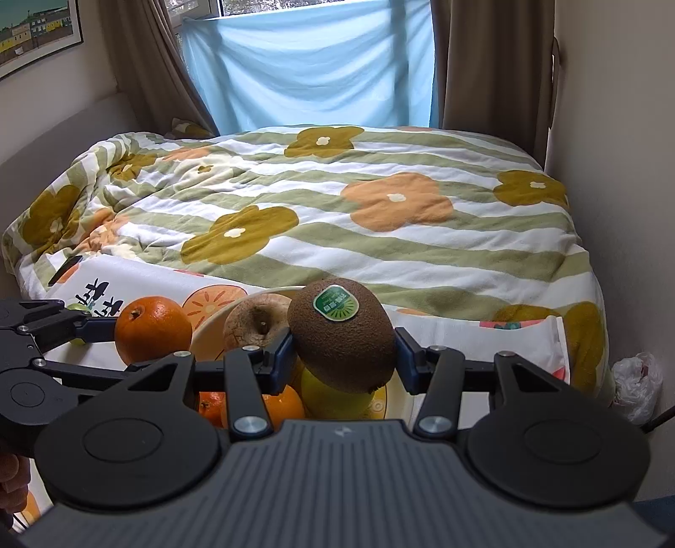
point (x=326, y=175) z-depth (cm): 91
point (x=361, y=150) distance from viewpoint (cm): 101
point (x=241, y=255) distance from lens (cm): 65
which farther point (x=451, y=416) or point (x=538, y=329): point (x=538, y=329)
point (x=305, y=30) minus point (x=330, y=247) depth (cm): 52
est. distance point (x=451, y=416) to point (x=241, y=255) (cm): 64
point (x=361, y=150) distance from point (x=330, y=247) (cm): 49
